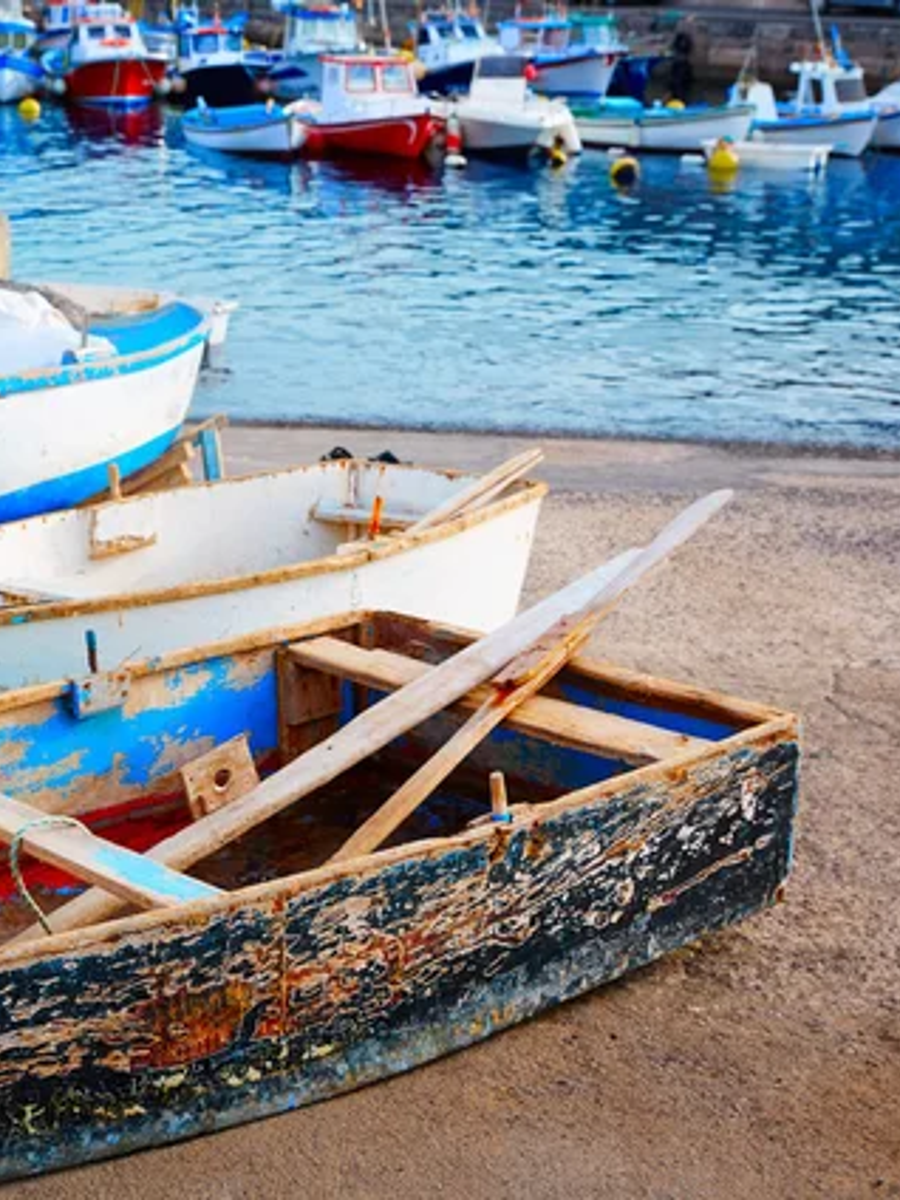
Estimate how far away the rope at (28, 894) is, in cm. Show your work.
Edges: (75, 818), (35, 928)
True span ~ 28.7 cm
Apparent span = sqrt((75 - 35)**2 + (928 - 818)**2) = 117 px
Focal length ~ 1890 px
Distance from the camera = focal length * true span / apparent span = 1890 * 28.7 / 117 = 463.6 cm
